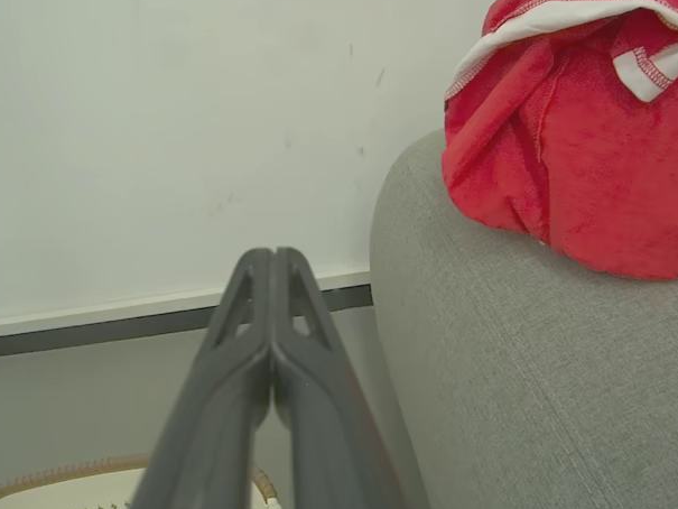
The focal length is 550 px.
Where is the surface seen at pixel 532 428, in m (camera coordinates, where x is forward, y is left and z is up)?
(0.288, -0.099, -0.089)

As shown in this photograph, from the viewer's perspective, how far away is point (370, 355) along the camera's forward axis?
0.724 m

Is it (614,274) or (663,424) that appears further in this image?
(614,274)

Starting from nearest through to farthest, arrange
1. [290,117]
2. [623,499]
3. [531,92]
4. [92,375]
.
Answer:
[623,499] → [531,92] → [290,117] → [92,375]

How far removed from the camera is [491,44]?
0.353 meters

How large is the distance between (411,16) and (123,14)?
32.4 cm

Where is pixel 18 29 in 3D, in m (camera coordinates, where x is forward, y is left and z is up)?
(0.581, 0.362, 0.255)

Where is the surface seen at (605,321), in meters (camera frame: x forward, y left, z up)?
(0.298, -0.139, -0.035)

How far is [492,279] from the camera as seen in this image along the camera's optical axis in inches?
14.16

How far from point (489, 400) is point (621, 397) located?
7.6 centimetres

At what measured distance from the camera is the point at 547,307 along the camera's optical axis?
1.052 ft

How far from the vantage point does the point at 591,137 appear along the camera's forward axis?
0.321m

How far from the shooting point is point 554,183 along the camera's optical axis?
1.057 feet

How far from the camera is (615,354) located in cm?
28.1

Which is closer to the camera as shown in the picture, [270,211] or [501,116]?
[501,116]

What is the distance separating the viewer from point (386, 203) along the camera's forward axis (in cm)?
54.4

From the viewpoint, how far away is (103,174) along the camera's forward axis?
680 millimetres

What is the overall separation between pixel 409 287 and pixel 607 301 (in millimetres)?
172

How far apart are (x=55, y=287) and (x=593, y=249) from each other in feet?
2.335

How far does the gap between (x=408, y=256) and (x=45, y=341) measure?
2.057 ft

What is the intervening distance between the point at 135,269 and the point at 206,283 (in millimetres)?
103

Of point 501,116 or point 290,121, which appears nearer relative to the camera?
point 501,116

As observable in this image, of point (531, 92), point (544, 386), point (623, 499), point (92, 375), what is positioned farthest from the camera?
point (92, 375)
